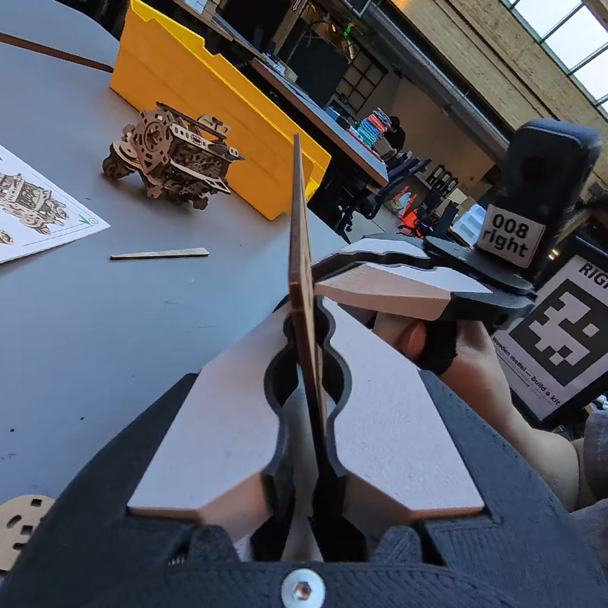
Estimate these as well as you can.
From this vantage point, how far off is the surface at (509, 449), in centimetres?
The surface at (509, 449) sits about 7.1 centimetres away.
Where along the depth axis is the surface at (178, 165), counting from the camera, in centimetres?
It's roughly 34.2 centimetres from the lens.
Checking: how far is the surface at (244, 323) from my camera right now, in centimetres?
Depth: 31.6 centimetres.
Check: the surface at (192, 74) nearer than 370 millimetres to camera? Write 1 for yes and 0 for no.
0
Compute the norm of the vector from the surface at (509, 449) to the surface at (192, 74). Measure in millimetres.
Approximately 541 millimetres.
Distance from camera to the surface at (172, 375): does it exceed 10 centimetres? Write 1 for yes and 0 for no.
1
